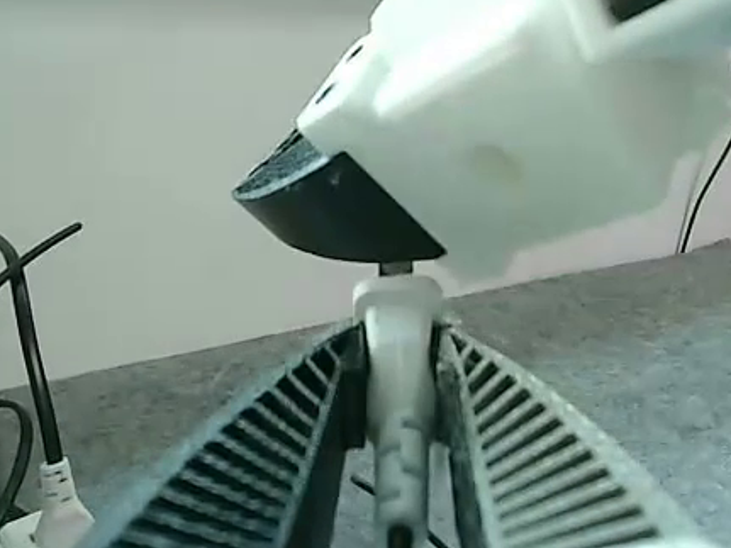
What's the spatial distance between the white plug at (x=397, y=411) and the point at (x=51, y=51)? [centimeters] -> 36 cm.
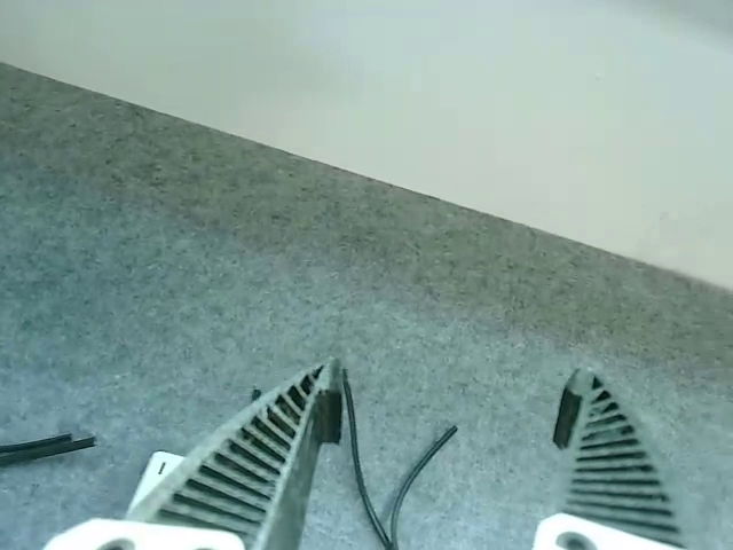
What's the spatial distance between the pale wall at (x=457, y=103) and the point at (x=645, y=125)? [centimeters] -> 12 cm.
